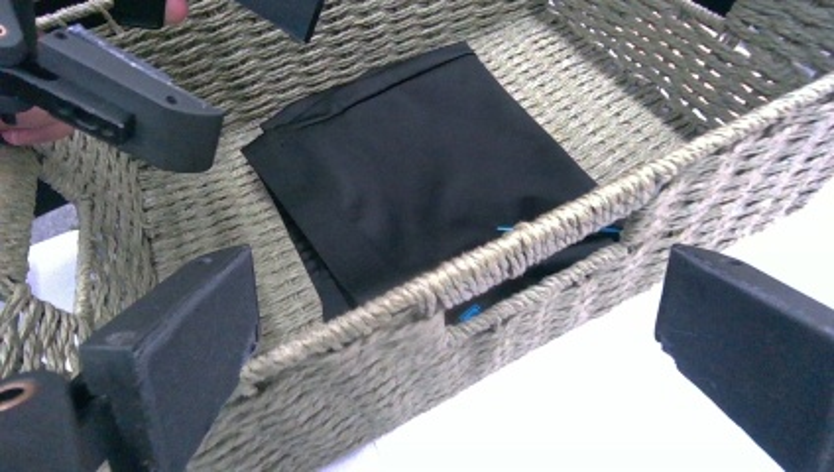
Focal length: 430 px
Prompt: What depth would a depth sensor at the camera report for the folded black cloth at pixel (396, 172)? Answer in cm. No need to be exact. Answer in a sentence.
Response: Measured from the camera, the folded black cloth at pixel (396, 172) is 27 centimetres away.

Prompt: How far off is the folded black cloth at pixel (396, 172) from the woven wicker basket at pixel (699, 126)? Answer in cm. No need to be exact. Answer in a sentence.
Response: The actual distance between the woven wicker basket at pixel (699, 126) and the folded black cloth at pixel (396, 172) is close to 21 centimetres.

